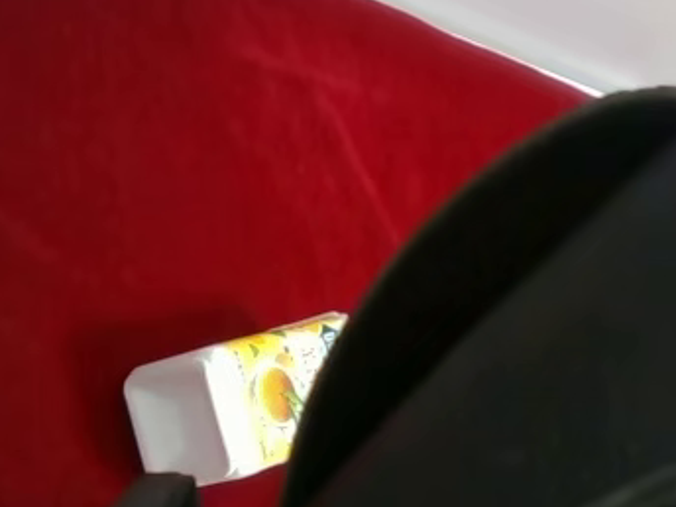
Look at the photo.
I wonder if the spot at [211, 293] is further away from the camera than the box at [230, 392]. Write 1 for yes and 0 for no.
1

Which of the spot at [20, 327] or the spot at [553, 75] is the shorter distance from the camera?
The spot at [20, 327].

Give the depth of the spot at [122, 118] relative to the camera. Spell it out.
Four hundred twenty-nine millimetres.

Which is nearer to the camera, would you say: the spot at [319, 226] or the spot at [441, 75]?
The spot at [319, 226].

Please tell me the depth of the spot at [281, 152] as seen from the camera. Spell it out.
Four hundred ninety-seven millimetres.

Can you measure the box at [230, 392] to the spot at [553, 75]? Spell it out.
Four hundred sixty-three millimetres.

